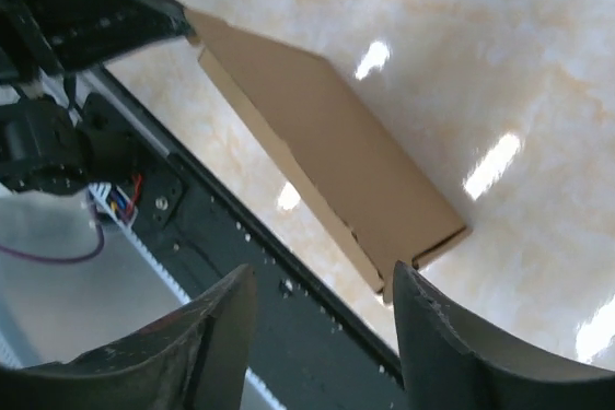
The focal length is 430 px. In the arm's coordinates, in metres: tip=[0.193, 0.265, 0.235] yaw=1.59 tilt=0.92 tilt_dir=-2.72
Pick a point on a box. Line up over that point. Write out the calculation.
Box: at (325, 165)
Going straight down, the gripper lands at: (425, 235)
Gap right in the picture ≈ -0.046 m
Gap up in the picture ≈ 0.042 m
Picture right, in the arm's axes = (cos(yaw), sin(yaw)) = (cos(1.59), sin(1.59)) = (-0.019, 1.000)
Picture up, in the arm's axes = (-sin(yaw), cos(yaw)) = (-1.000, -0.019)
Move = gap right · picture right + gap up · picture up = -0.046 · (-0.019, 1.000) + 0.042 · (-1.000, -0.019) = (-0.041, -0.047) m
New position = tip + move = (0.193, 0.265) + (-0.041, -0.047) = (0.152, 0.218) m
Length of the move = √((-0.041)² + (-0.047)²) = 0.062 m
Lined up already (within 0.02 m)? 0.062 ≥ 0.02, so no
